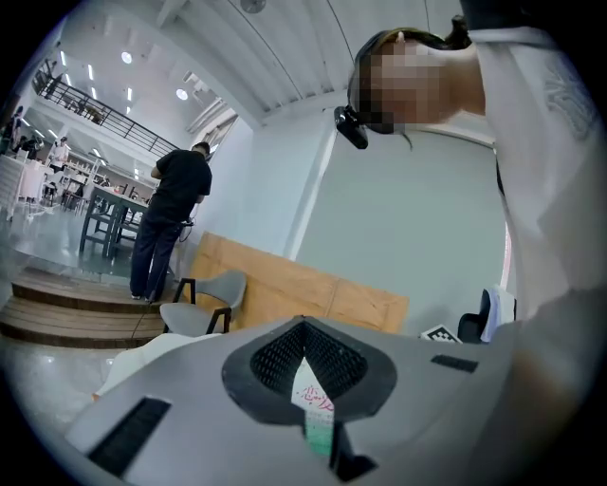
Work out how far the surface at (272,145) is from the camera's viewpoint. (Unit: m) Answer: 1.50
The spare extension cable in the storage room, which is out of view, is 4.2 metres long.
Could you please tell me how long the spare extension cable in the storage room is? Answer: The spare extension cable is 4.2 metres long.
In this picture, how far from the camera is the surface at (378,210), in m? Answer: 1.02
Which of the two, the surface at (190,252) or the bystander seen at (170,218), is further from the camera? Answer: surface at (190,252)
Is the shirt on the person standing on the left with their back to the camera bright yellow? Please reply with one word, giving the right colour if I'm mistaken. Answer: Black
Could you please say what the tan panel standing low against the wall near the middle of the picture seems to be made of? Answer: It seems to be made of wood.
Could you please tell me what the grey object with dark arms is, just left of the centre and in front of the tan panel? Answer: A chair
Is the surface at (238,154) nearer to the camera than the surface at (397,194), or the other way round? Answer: surface at (397,194)
